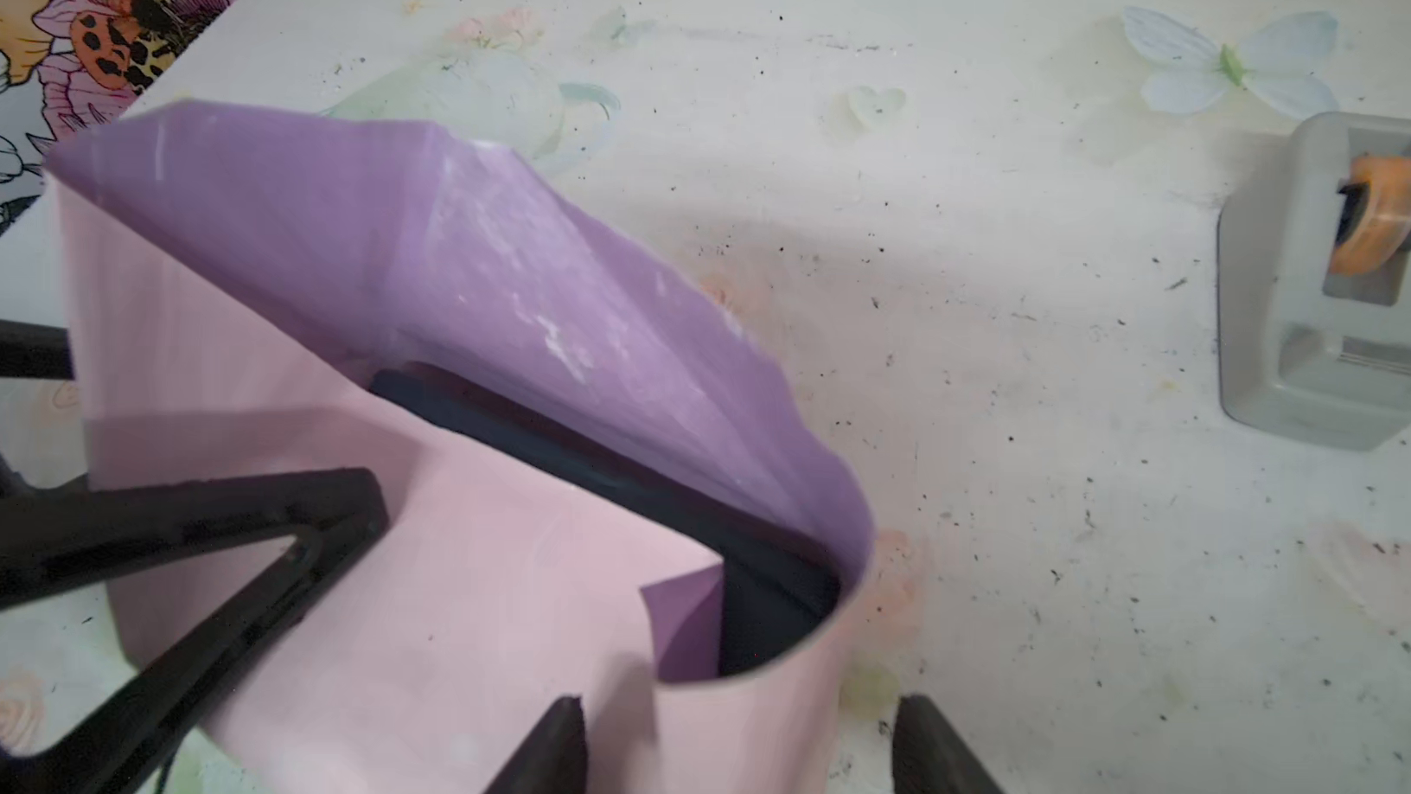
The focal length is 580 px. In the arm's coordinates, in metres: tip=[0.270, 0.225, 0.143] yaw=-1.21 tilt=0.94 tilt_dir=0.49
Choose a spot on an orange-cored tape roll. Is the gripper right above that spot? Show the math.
Orange-cored tape roll: pixel (1391, 177)
Going straight down, the gripper lands at: (798, 716)
Gap right in the picture: about 0.225 m
Gap up in the picture: about 0.160 m
Picture right, in the arm's axes = (cos(yaw), sin(yaw)) = (cos(-1.21), sin(-1.21)) = (0.353, -0.936)
Picture up, in the arm's axes = (-sin(yaw), cos(yaw)) = (0.936, 0.353)
Move = gap right * picture right + gap up * picture up = 0.225 * (0.353, -0.936) + 0.160 * (0.936, 0.353) = (0.229, -0.154) m
New position = tip + move = (0.270, 0.225) + (0.229, -0.154) = (0.499, 0.071) m
Distance to move = sqrt(0.229^2 + (-0.154)^2) = 0.276 m
Lined up (within 0.02 m)? 0.276 >= 0.02, so no
